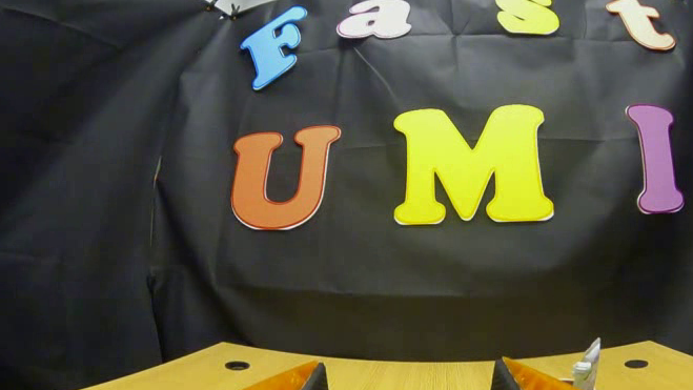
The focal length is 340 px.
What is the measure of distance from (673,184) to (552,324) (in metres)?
0.470

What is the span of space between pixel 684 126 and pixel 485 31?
0.589 meters

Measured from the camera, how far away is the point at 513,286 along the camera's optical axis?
58.4 centimetres

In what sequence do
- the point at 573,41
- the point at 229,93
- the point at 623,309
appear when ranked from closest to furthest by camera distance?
the point at 623,309 → the point at 573,41 → the point at 229,93

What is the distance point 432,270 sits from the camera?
64.2 cm

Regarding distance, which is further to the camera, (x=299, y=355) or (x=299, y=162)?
(x=299, y=162)

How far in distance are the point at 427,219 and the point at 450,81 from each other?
37.9 centimetres

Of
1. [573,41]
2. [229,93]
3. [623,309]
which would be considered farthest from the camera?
[229,93]

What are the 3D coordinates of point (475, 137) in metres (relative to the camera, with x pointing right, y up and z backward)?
(0.274, 0.148, -0.680)

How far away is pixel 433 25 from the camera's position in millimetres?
789

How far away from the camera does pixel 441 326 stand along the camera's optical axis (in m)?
0.611

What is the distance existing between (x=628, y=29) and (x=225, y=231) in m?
1.284

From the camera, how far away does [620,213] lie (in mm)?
537

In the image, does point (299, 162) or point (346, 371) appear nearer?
point (346, 371)

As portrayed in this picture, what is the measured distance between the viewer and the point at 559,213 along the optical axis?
0.586 metres

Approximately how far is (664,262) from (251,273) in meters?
0.959

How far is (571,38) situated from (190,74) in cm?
110.0

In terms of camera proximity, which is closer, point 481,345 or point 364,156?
point 481,345

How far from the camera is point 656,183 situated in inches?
20.00

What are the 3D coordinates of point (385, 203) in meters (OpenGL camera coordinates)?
(0.082, -0.020, -0.709)

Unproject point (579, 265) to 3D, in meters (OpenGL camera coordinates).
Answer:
(0.470, -0.156, -0.548)

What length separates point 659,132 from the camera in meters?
0.523

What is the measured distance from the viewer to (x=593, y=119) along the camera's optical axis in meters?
0.606
